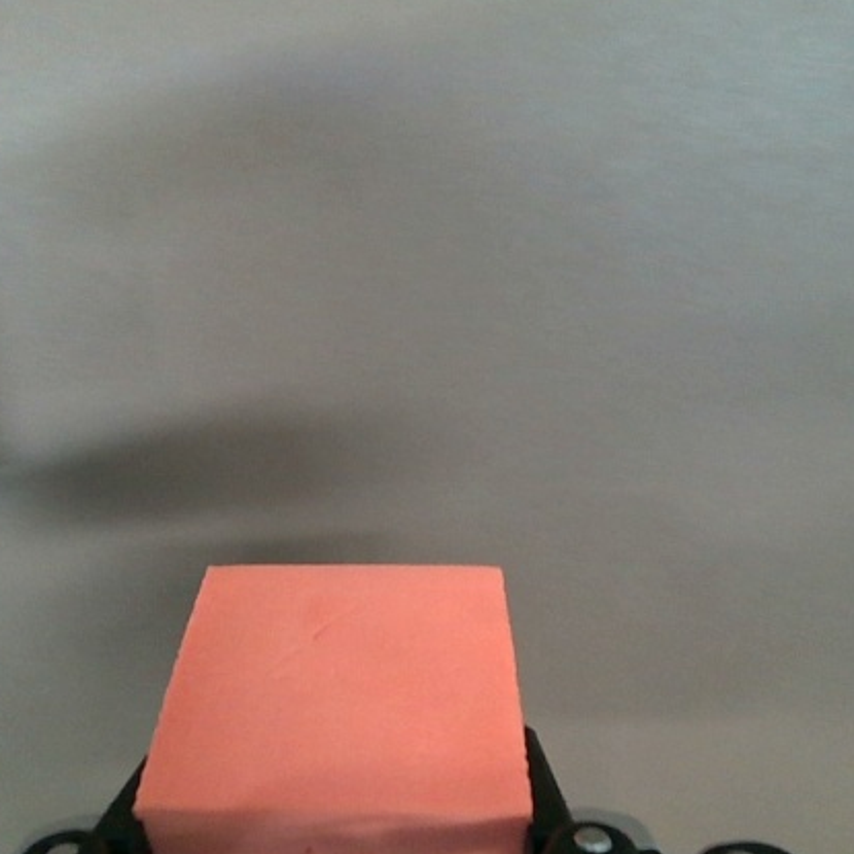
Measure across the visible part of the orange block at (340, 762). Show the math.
Real size ≈ 6.1 cm
Edge pixels: (149, 762), (525, 762)
Size in the image = 525 − 149 = 376 px
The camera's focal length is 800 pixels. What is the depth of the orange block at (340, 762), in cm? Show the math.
Distance = focal length × real size / size in the image = 800 × 6.1 / 376 = 13.0 cm
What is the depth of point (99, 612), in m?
0.28
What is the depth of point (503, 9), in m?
0.22
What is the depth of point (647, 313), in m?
0.24
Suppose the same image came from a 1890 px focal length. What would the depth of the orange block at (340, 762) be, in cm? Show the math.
Distance = focal length × real size / size in the image = 1890 × 6.1 / 376 = 30.7 cm
